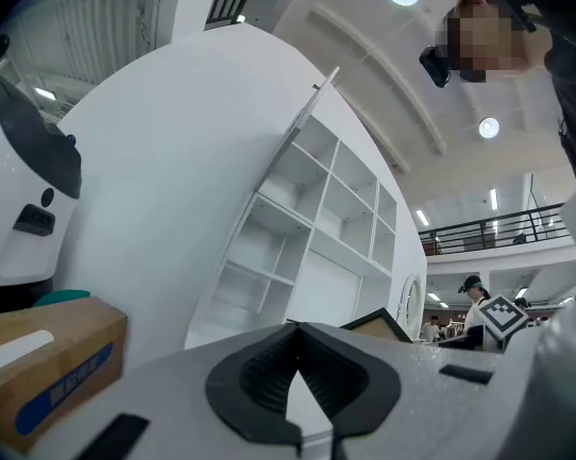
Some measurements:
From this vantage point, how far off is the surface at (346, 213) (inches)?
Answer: Around 41.0 in.
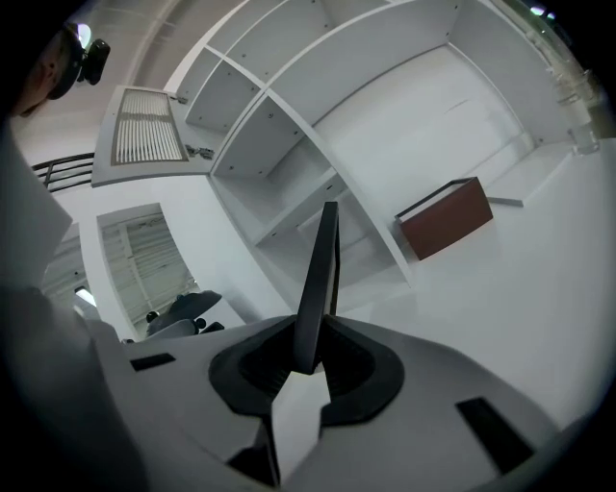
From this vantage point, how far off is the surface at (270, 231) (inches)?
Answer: Around 12.7 in.
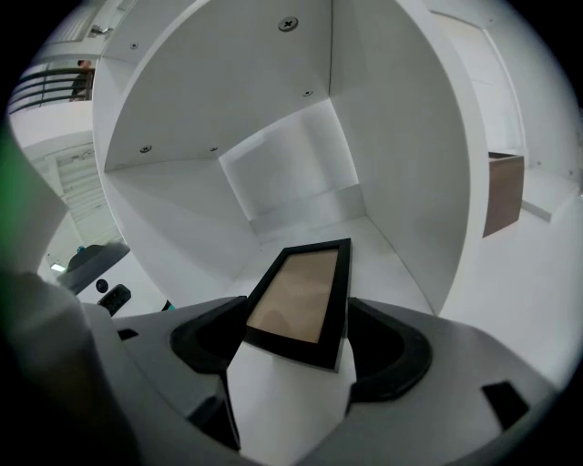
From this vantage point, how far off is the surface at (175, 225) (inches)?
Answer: Around 6.2 in.
